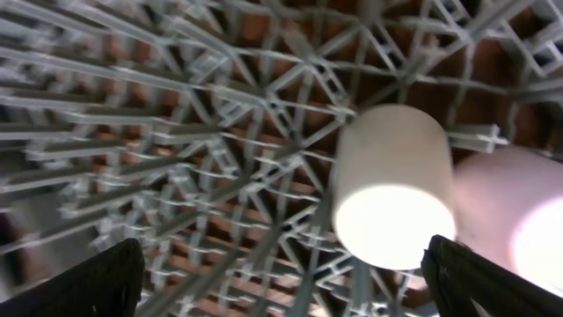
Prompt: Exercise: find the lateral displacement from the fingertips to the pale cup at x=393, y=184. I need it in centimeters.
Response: 5.8 cm right

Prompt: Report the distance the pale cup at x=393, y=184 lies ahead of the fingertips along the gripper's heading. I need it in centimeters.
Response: 5.4 cm

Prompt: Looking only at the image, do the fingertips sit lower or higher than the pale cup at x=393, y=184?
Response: lower

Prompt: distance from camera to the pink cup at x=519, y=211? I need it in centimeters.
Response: 14.1 cm

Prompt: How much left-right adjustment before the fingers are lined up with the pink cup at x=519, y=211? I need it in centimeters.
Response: 12.0 cm right

